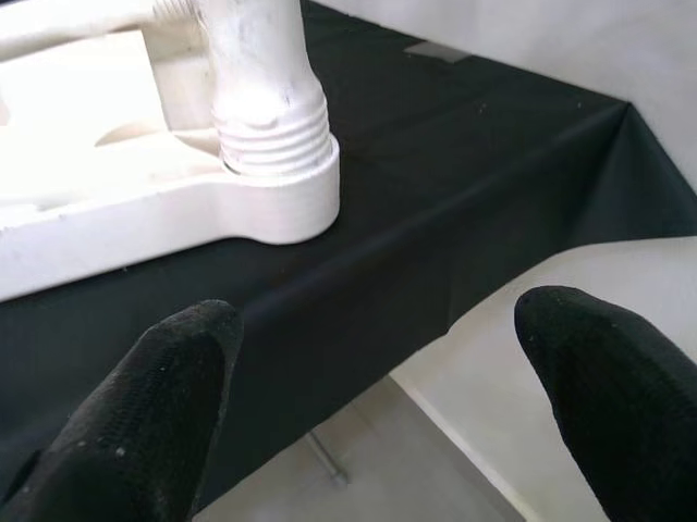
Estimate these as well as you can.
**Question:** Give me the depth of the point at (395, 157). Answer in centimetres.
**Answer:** About 33.0 cm.

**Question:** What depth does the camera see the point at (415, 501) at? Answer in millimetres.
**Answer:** About 818 mm.

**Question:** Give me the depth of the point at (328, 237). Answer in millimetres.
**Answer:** About 262 mm.

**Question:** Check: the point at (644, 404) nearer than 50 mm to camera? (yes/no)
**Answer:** No.

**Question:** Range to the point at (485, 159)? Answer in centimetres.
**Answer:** About 32.5 cm.

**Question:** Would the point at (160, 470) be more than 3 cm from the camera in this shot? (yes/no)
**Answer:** Yes.

